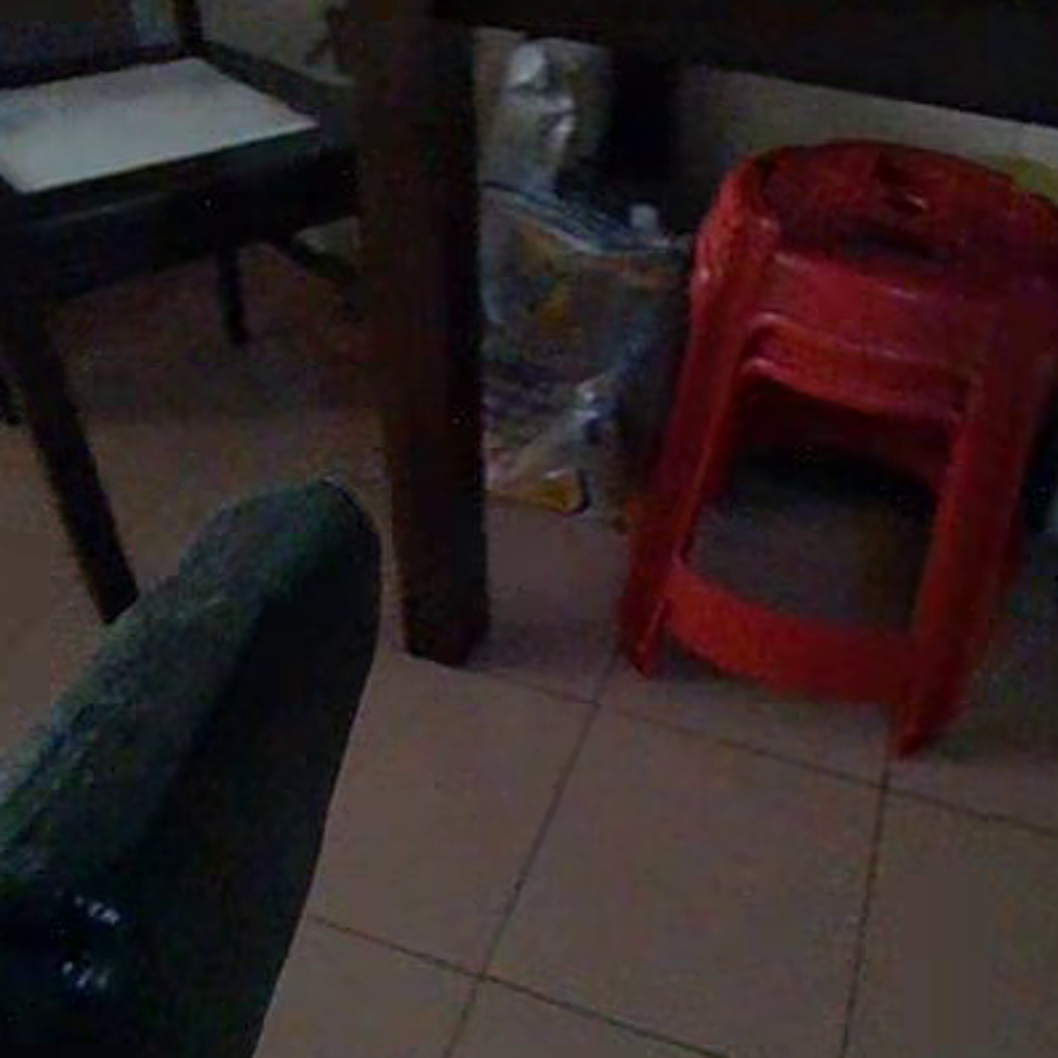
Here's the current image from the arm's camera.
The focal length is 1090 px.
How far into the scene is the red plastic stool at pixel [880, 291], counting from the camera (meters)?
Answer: Approx. 0.763 m.
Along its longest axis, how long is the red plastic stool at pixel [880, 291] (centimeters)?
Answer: Approx. 47.4 cm.
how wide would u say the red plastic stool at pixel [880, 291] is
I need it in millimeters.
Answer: Approx. 278 mm.
